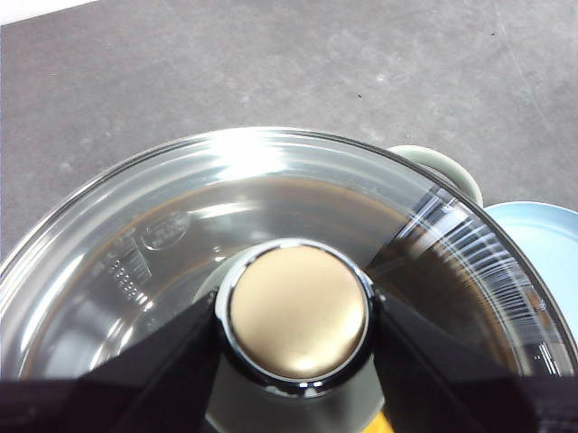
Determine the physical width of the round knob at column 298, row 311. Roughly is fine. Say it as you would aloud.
Four centimetres
